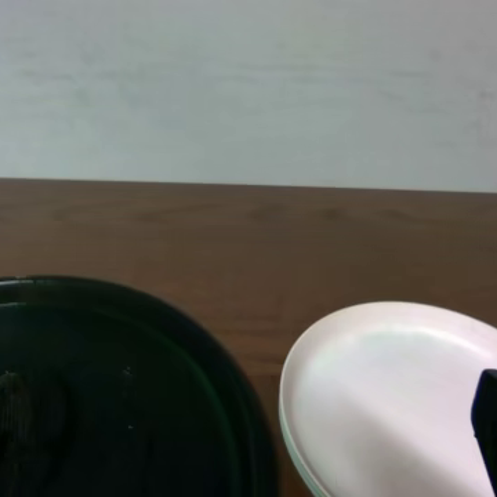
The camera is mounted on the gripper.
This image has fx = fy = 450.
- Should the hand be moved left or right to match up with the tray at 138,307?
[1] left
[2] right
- [1]
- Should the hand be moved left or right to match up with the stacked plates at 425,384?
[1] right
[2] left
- [1]
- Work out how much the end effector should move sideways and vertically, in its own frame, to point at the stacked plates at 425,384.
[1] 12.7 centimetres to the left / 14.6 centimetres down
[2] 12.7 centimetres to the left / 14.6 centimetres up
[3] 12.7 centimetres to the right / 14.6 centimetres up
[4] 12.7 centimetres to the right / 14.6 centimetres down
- [4]
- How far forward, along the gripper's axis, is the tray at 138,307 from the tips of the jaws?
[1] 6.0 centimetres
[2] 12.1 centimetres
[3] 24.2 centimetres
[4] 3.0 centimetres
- [3]
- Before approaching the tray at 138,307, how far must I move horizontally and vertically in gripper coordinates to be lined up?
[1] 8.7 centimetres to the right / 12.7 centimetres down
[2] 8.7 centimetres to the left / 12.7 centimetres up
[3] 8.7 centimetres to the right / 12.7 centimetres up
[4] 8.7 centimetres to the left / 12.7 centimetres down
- [4]
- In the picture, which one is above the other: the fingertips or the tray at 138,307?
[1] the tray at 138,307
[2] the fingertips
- [1]
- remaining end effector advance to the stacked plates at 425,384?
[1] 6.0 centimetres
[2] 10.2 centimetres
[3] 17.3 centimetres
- [3]
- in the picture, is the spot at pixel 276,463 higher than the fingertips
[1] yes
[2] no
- [2]
